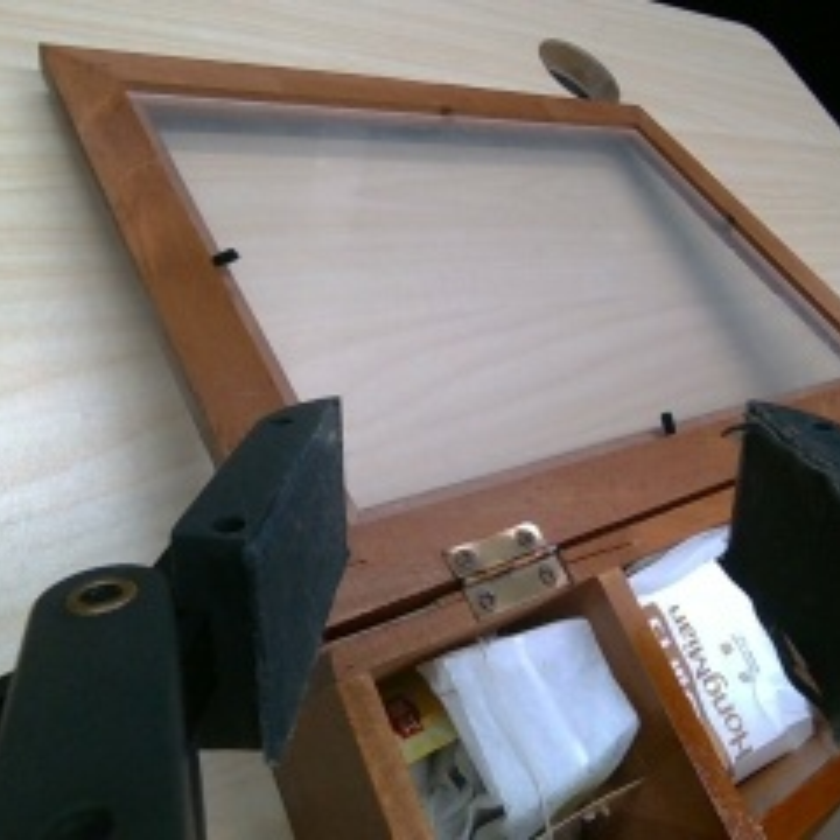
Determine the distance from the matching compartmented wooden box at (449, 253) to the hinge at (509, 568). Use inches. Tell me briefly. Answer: About 5.8 inches.
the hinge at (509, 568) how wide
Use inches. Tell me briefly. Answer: Approximately 0.6 inches.
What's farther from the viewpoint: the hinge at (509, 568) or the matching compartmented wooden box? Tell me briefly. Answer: the matching compartmented wooden box
